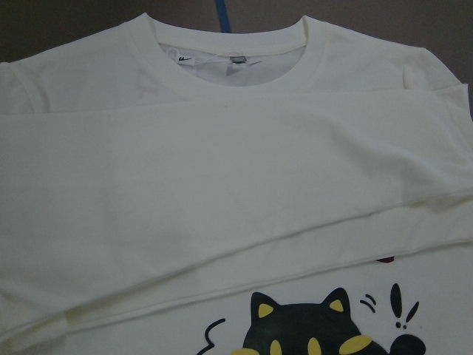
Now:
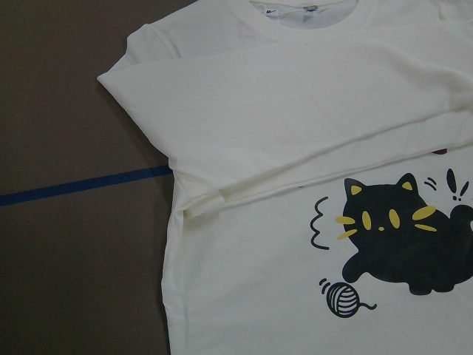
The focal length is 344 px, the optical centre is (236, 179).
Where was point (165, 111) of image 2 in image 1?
[7, 188]
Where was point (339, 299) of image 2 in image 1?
out of view
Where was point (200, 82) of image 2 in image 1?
[67, 149]
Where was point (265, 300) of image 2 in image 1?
out of view
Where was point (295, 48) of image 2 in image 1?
[208, 110]
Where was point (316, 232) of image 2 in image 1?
out of view
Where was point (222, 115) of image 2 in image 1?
[89, 198]
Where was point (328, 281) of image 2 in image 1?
out of view
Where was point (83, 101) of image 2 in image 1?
out of view
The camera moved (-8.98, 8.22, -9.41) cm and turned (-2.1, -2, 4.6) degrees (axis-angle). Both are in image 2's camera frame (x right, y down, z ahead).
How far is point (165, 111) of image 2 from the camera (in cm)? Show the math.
Match in image 1: (7, 188)
Lens distortion: small
Corrected for the turn = (7, 188) rotated by (2.1, 2, -4.6) degrees = (25, 193)
Disparity in x = 25 − 165 = -140 px
Pixels from centre = 25 − 236 = -211 px
Depth = (focal length × move right − pixels from centre × move ahead) ÷ disparity = (344 × (-8.98) − (-211) × (-9.41)) ÷ (-140) = (-3089.12 − 1985.51) ÷ (-140) = -5074.63 ÷ (-140) = 36.2 cm
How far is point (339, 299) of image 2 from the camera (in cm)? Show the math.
Match in image 1: out of view, so can't triangulate
Depth ≈ 32.1 cm
